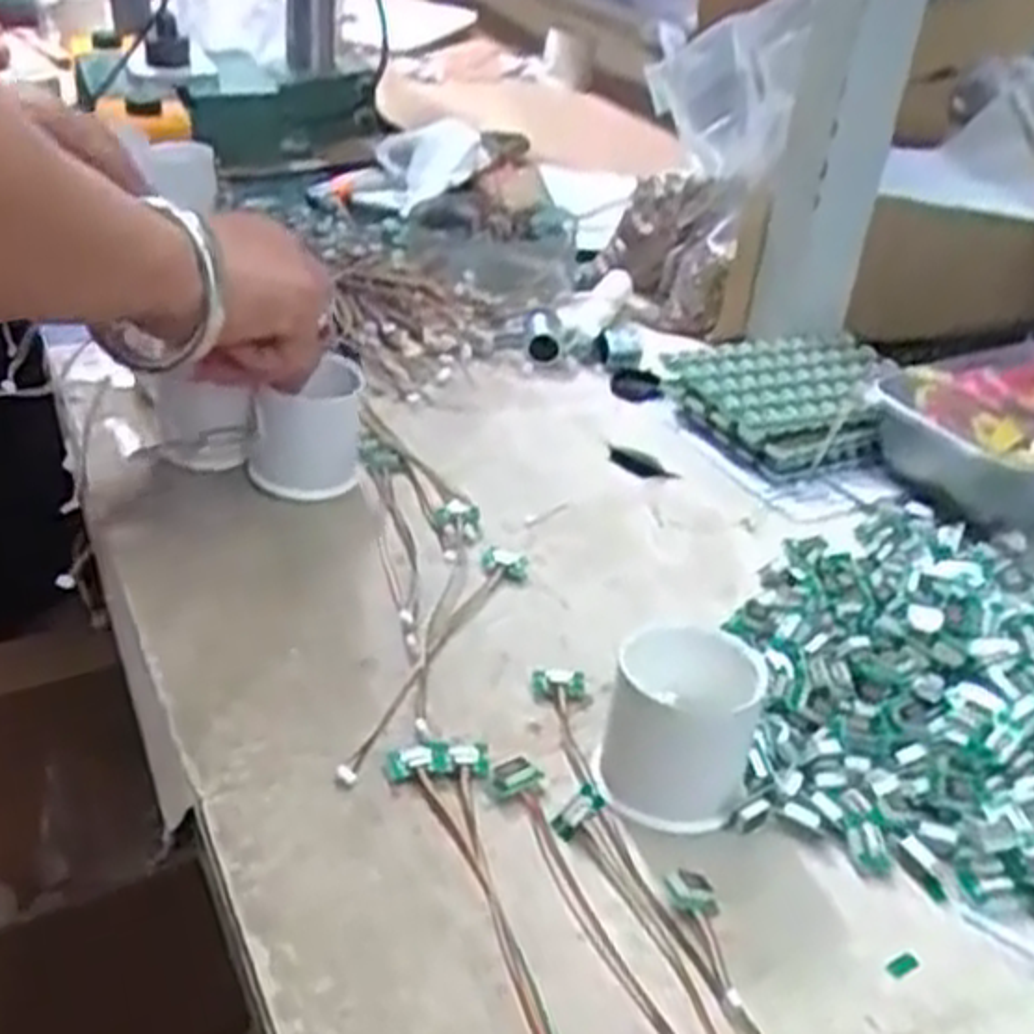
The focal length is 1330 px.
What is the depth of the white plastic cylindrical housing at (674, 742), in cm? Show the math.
Opposite edges: (684, 624), (684, 834)
Real span: about 7.2 cm
Apparent span = 834 - 624 = 210 px
Distance = focal length * real span / apparent span = 1330 * 7.2 / 210 = 45.6 cm
